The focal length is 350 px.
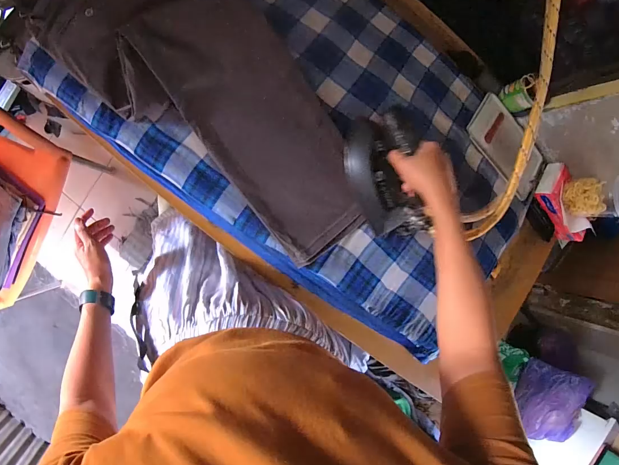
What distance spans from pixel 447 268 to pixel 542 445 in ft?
4.158

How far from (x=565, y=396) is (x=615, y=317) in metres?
0.377

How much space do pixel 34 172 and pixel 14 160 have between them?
71 mm

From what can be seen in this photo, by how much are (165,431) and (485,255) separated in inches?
24.72

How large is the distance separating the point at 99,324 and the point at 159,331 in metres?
0.112

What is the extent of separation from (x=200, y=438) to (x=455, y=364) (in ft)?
0.907

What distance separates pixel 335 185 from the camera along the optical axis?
55.8cm

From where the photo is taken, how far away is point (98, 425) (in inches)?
9.73

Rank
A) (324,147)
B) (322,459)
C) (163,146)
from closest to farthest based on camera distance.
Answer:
(322,459) → (163,146) → (324,147)

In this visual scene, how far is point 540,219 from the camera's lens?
0.683 m

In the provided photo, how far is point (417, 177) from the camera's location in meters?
0.460

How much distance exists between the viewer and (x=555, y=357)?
1199 millimetres

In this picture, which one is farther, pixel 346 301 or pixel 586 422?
pixel 586 422

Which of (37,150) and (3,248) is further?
(37,150)

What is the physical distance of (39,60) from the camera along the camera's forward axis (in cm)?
41.7

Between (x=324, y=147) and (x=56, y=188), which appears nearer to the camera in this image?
(x=324, y=147)

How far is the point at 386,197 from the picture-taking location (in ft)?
1.804

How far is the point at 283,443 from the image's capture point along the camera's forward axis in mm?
179

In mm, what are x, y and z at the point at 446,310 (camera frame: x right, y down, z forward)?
(164, 92, 390)

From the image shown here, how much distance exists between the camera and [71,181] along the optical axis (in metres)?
1.050

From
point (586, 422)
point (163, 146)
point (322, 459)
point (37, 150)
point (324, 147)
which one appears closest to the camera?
point (322, 459)

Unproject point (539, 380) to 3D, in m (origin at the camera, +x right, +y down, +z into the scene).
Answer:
(0.927, 0.584, 1.083)

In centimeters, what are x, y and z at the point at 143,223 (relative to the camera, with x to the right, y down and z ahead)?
(-58.6, -3.3, 114.2)
